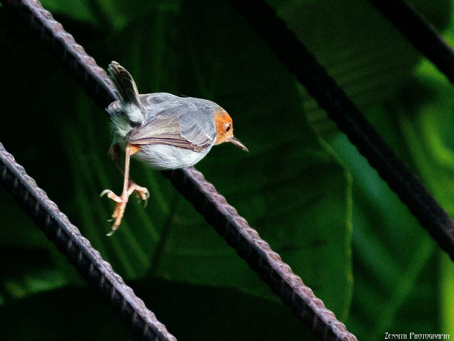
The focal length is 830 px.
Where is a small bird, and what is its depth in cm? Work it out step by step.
Position in the image: (160, 132)
Opposite edges: (109, 151), (223, 109)
Span in pixels = √((223 - 109)² + (151 - 109)²) = 121 px
Real span ≈ 6.2 cm
Distance from the camera = focal length · real span / span in pixels = 830 · 6.2 / 121 = 42.5 cm
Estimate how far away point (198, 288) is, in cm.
47.9
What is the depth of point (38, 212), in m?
0.325
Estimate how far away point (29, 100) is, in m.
0.540
